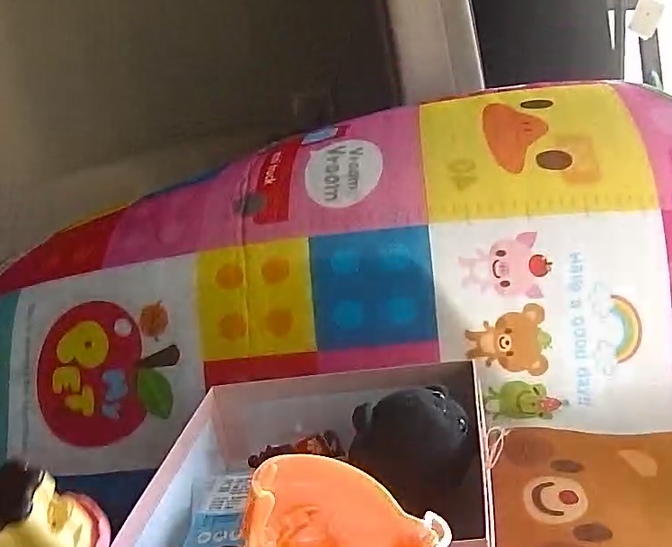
What's the depth to pixel x=75, y=3? Answer: about 1.326 meters
What distance separates pixel x=573, y=374 from the camera? Answer: about 0.520 meters
Which one is more distant from the lens: pixel x=357, y=489 or pixel x=169, y=425? Answer: pixel x=169, y=425
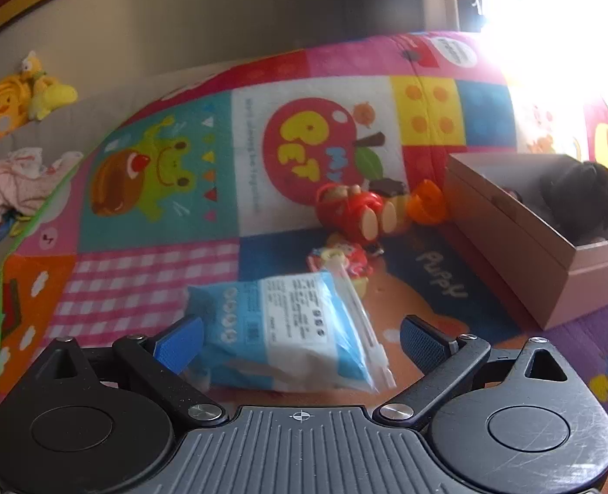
What's the depth to pixel x=517, y=158? Answer: about 0.314 meters
What distance separates pixel x=66, y=312 from the camera? Answer: about 0.250 meters
Which one is more distant from the lens: pixel x=423, y=296 or pixel x=53, y=261? Answer: pixel x=53, y=261
